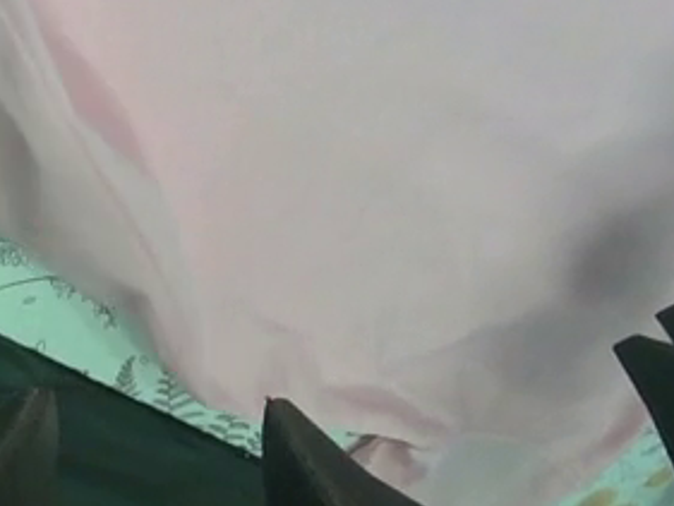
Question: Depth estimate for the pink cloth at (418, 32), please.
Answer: Roughly 32 centimeters.

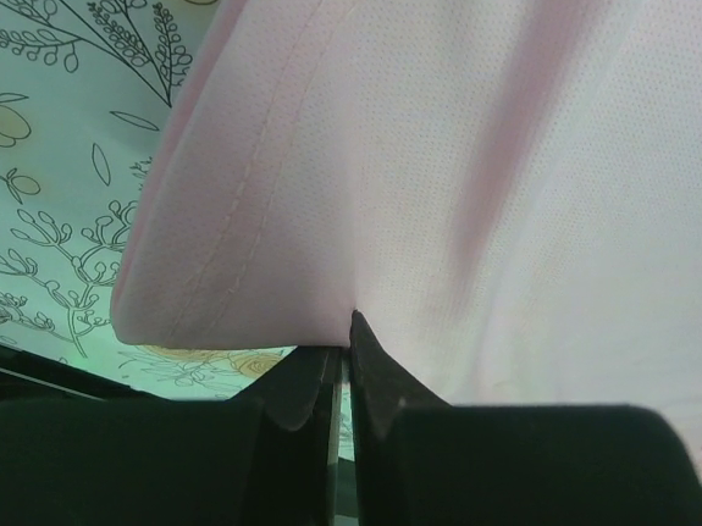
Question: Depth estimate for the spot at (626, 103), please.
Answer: Roughly 12 centimeters.

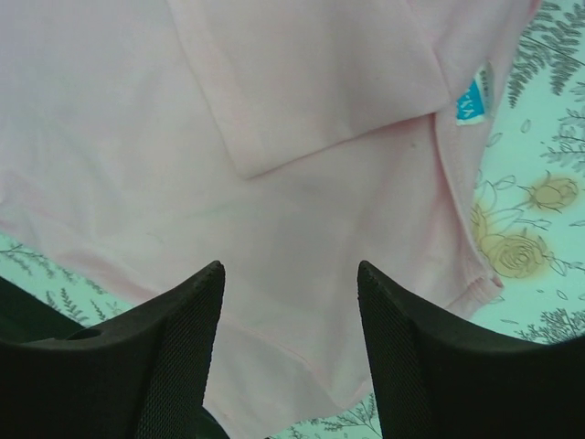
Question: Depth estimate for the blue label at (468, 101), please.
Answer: Roughly 18 centimeters.

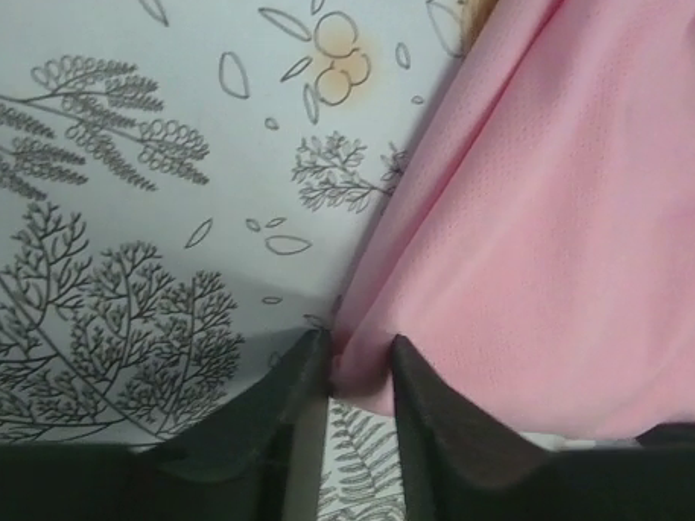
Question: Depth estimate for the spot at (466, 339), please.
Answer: Roughly 16 centimeters.

